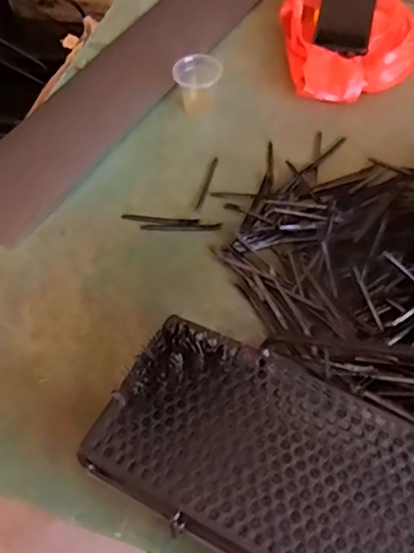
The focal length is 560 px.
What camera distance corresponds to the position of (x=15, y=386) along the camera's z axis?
56.0cm

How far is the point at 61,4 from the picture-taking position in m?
1.365

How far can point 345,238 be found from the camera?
0.602 meters

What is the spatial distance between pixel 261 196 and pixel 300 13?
29.6 cm

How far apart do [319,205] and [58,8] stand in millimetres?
1039

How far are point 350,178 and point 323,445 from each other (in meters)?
0.361

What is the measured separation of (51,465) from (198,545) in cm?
15.0

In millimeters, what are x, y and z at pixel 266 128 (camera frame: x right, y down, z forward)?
(78, -194, 730)

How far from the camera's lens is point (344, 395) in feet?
1.477

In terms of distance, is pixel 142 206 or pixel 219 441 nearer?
pixel 219 441

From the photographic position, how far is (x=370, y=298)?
56.3cm

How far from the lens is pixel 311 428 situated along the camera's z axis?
1.444 ft

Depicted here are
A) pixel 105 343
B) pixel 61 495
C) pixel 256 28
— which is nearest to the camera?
pixel 61 495

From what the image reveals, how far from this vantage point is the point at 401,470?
418mm

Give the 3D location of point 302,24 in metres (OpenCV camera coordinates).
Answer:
(0.134, -0.350, 0.770)

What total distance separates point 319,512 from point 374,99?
562mm

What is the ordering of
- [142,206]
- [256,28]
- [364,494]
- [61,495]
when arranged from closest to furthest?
[364,494] < [61,495] < [142,206] < [256,28]

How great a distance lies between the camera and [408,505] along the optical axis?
1.324 feet

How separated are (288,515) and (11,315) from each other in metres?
0.356

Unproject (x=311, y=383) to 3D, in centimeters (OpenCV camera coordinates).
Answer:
(8.6, 8.7, 45.9)

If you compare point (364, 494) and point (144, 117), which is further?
point (144, 117)

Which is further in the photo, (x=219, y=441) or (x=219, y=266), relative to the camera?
(x=219, y=266)

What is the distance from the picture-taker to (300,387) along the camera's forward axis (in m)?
0.458
